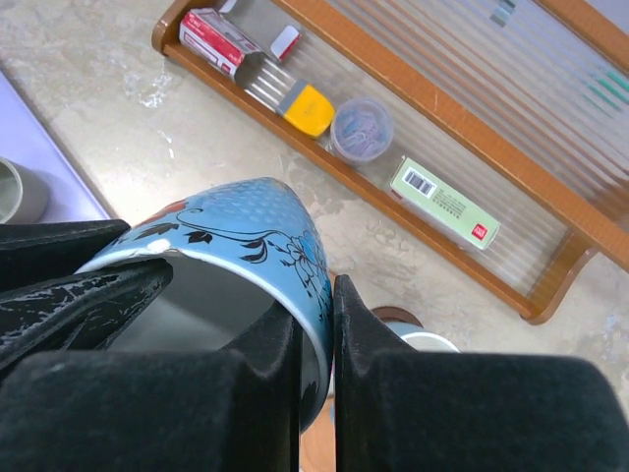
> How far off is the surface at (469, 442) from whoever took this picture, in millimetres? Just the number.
30
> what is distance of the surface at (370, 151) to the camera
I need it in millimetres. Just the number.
374
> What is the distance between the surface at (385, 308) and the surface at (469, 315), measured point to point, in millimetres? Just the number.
98
